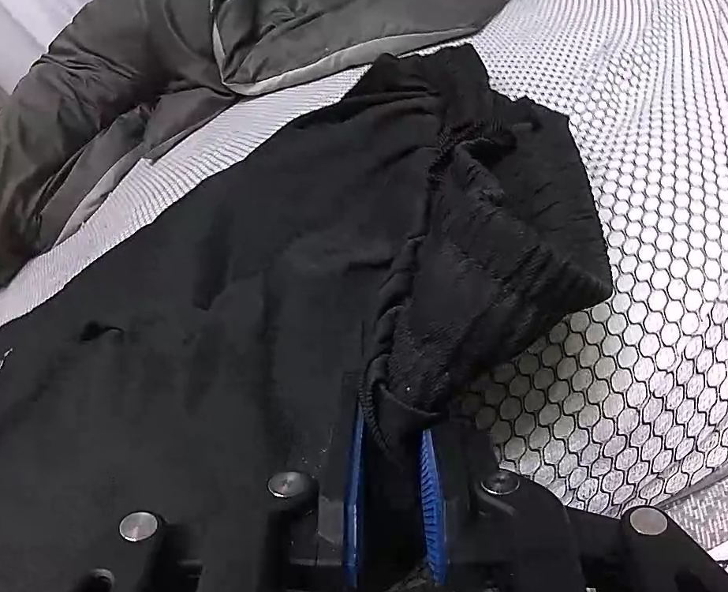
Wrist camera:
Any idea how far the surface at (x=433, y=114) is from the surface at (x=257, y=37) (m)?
Somewhere around 0.62 m.
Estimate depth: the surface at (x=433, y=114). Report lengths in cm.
Roughly 35 cm.
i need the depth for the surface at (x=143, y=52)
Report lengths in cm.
The surface at (x=143, y=52) sits about 85 cm away.
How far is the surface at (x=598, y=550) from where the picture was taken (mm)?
Estimated at 66 mm.
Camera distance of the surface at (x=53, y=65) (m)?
Roughly 0.85 m.
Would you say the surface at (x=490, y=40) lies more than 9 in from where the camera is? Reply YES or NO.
YES
